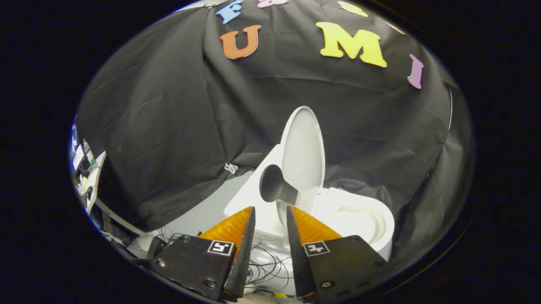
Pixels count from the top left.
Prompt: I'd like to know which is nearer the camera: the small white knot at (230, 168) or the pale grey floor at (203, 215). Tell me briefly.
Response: Looks like the pale grey floor.

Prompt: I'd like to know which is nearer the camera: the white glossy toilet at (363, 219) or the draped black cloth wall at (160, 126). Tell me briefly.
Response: Looks like the white glossy toilet.

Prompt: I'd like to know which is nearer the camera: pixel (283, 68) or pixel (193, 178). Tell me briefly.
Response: Looks like pixel (283, 68).

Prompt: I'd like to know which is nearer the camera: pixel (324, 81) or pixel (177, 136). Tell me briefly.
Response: Looks like pixel (324, 81).

